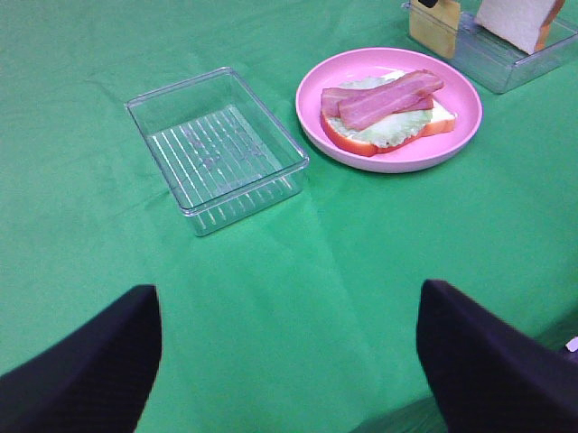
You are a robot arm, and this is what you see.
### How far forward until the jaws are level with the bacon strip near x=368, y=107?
405 mm

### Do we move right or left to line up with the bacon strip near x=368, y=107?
right

